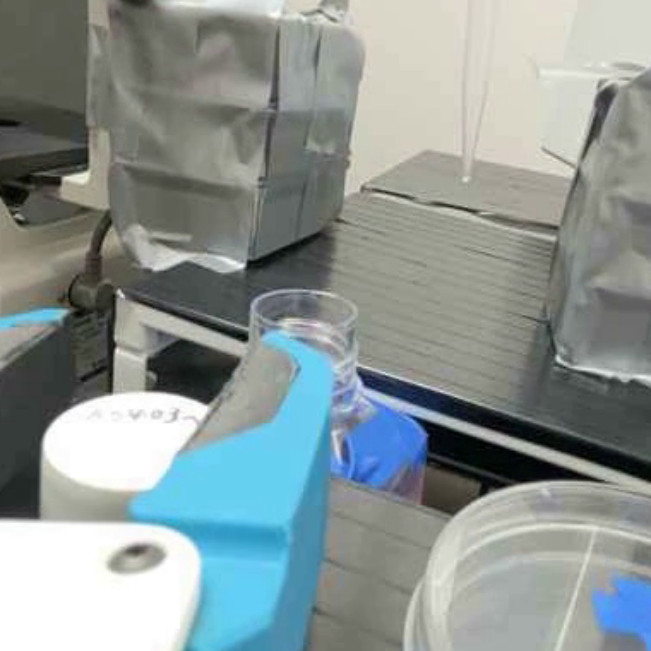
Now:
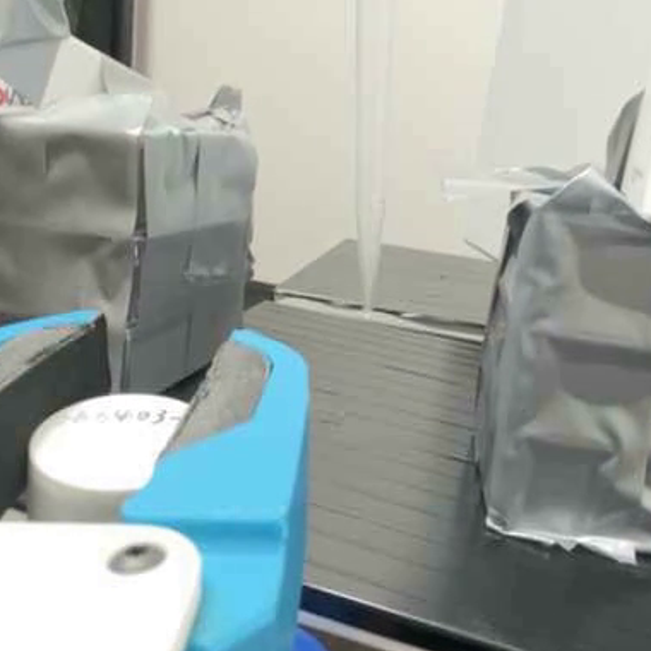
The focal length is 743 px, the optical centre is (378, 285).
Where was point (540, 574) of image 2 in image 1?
[600, 396]
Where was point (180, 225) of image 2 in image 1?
[303, 104]
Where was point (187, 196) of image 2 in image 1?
[309, 78]
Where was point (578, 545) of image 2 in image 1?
[633, 380]
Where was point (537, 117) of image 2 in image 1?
[623, 25]
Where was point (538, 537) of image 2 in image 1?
[600, 371]
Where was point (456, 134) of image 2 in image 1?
[534, 55]
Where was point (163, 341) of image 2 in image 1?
[283, 205]
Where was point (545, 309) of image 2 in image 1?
[623, 176]
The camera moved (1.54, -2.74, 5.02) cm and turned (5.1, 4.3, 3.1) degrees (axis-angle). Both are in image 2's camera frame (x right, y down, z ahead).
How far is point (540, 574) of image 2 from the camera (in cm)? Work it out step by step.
Match in image 1: (600, 396)
Lens distortion: small
Corrected for the turn = (600, 396) rotated by (-5.1, -4.3, -3.1) degrees = (551, 451)
Shift in y = 451 − 574 = -123 px
Pixels from centre = 451 − 285 = 166 px
Depth = (focal length × move down − pixels from centre × move ahead) / shift = (743 × (-2.74) − 166 × 5.02) / (-123) = (-2035.82 − 833.32) / (-123) = -2869.14 / (-123) = 23.3 cm
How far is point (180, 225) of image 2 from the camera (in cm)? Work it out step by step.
Match in image 1: (303, 104)
Lens distortion: small
Corrected for the turn = (303, 104) rotated by (-5.1, -4.3, -3.1) degrees = (240, 177)
Shift in x = 240 − 180 = 60 px
Pixels from centre = 240 − 378 = -138 px
Depth = (focal length × move right − pixels from centre × move ahead) / shift = (743 × 1.54 − (-138) × 5.02) / 60 = (1144.22 − (-692.76)) / 60 = 1836.98 / 60 = 30.6 cm
